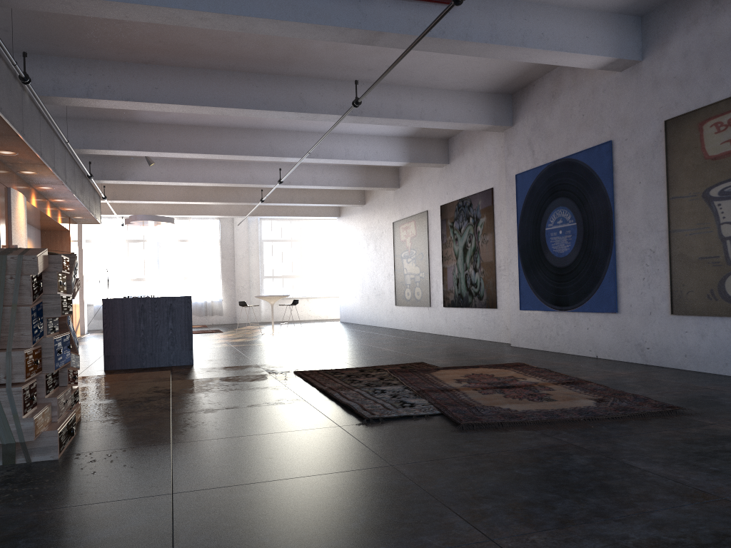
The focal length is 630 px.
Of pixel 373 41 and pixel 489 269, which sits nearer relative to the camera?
pixel 373 41

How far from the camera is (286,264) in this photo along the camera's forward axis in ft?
76.5

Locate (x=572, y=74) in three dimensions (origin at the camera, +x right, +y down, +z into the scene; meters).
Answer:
(2.40, -2.85, 8.45)

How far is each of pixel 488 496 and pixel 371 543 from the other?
702 mm

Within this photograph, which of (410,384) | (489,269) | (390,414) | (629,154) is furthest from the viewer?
(489,269)

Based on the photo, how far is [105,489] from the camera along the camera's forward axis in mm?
3097

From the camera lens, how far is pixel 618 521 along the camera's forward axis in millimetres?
2455

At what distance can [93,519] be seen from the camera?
8.77ft

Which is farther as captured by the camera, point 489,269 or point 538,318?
point 489,269

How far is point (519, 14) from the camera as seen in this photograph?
6678 mm

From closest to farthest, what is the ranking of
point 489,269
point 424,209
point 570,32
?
point 570,32 → point 489,269 → point 424,209

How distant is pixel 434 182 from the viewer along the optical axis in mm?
13449

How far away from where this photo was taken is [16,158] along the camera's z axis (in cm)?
778

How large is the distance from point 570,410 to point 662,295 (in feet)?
10.1

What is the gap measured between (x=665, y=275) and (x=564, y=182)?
2249mm

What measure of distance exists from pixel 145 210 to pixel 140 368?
11.6 metres

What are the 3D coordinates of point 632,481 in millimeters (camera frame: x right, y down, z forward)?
(1122, 906, 2947)

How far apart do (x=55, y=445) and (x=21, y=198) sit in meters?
6.16

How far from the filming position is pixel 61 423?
12.9ft

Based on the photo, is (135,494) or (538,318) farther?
(538,318)

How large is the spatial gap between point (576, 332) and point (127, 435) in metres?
6.01

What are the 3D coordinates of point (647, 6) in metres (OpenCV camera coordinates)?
(2.79, -3.09, 6.92)

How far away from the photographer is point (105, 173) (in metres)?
13.3
